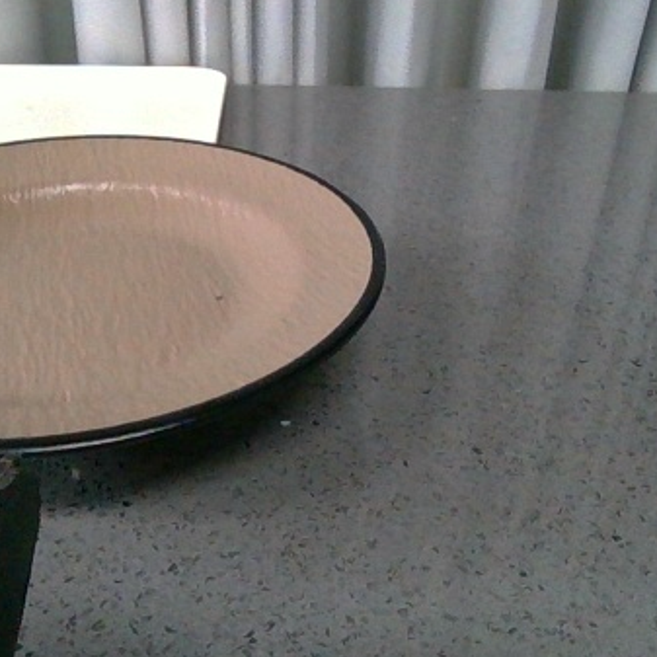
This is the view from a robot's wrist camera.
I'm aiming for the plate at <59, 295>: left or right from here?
Pretty sure it's left.

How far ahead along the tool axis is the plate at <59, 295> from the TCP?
19.2 cm along the approach axis.

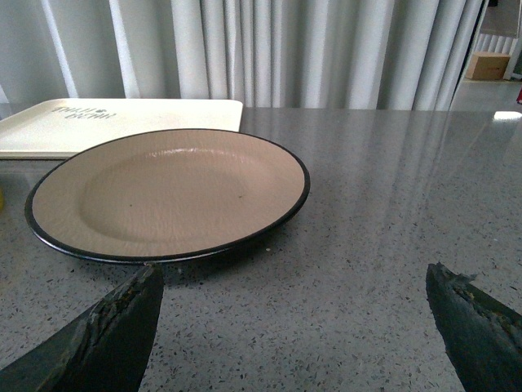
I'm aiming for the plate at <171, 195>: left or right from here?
Pretty sure it's left.

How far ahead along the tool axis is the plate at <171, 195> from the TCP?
19.2 cm along the approach axis.

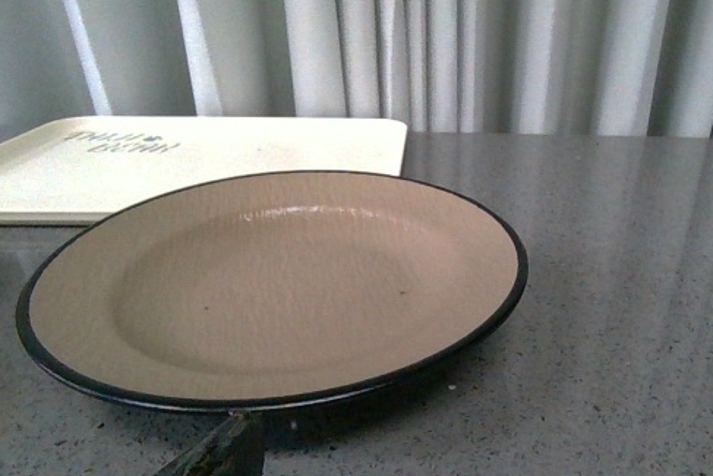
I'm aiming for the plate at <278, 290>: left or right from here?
Pretty sure it's left.

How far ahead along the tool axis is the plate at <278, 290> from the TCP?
19.1 cm along the approach axis.

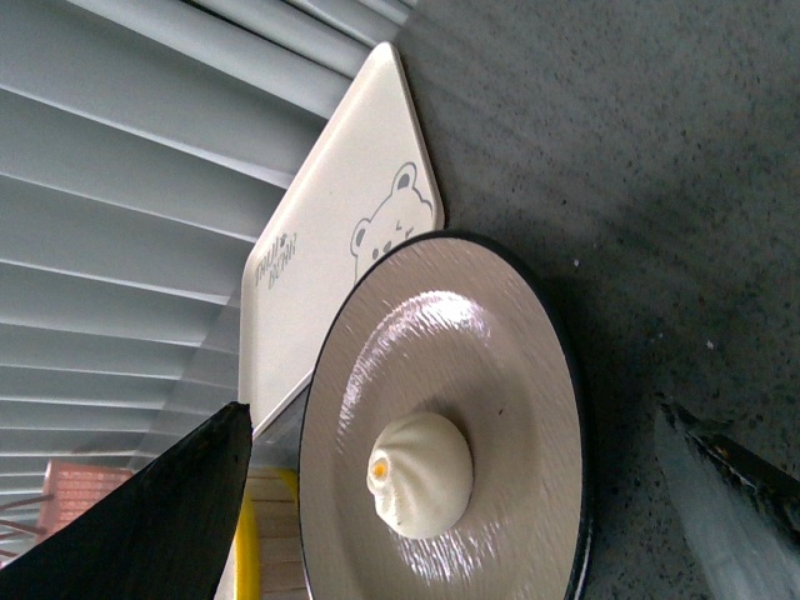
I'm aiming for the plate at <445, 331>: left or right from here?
Pretty sure it's right.

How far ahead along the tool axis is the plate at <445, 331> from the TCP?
15.2 cm along the approach axis.

